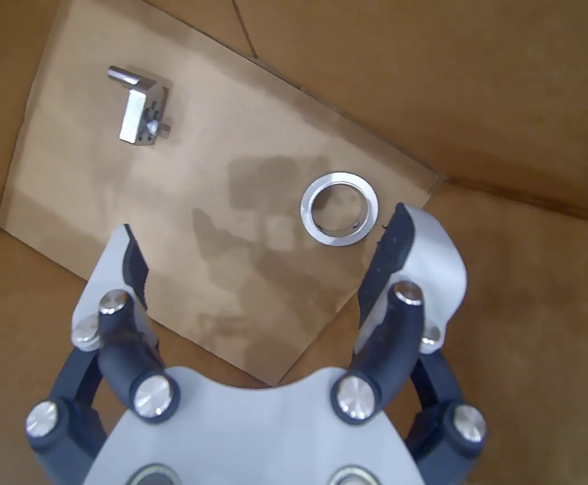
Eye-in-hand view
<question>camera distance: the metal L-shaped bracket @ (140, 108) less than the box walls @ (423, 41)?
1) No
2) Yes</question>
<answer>1)</answer>
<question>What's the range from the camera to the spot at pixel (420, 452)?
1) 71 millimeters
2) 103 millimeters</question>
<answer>1)</answer>
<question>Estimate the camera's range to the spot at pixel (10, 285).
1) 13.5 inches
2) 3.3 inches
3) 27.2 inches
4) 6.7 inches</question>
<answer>4)</answer>
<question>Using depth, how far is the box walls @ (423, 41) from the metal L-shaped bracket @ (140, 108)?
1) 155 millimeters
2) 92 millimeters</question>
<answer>1)</answer>
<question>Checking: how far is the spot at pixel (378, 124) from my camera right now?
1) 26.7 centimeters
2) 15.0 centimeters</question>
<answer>2)</answer>
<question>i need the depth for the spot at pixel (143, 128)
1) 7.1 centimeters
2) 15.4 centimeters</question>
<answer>2)</answer>
